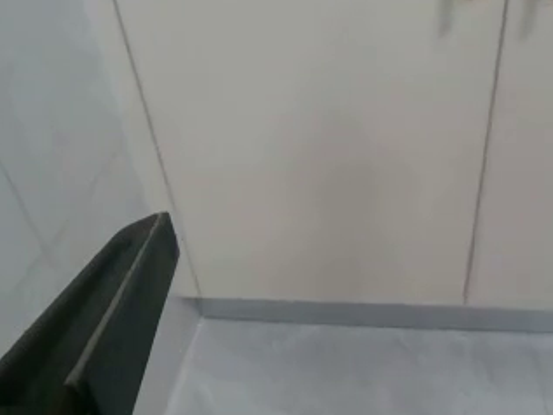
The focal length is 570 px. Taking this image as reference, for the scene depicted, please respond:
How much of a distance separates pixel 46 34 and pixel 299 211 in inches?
13.59

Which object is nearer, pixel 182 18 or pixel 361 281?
pixel 182 18

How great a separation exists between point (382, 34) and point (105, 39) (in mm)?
302

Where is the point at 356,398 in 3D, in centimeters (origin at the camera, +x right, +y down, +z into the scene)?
(12.3, 29.3, 83.0)

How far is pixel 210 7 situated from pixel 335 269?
0.381 meters

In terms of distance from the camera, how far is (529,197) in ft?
2.190

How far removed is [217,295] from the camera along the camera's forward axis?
865 millimetres

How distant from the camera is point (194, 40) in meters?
0.633

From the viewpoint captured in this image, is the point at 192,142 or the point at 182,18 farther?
the point at 192,142

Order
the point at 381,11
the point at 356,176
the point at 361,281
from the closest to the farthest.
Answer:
the point at 381,11
the point at 356,176
the point at 361,281

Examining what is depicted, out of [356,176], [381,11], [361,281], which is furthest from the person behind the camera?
[361,281]

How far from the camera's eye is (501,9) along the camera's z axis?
0.546 m

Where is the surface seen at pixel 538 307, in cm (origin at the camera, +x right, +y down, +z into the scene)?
(38.3, 14.6, 77.2)

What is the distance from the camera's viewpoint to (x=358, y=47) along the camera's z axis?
600 mm

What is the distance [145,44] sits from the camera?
0.648 m

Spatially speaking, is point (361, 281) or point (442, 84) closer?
point (442, 84)

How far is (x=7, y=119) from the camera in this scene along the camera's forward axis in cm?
52.4

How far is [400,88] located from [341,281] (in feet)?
1.017

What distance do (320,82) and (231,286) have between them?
0.357 meters

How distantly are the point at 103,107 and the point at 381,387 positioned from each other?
0.552 metres

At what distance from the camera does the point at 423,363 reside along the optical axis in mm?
860

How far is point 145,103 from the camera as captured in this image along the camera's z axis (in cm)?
69.3

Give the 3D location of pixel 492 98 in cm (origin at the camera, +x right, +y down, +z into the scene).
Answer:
(23.8, -12.0, 60.3)
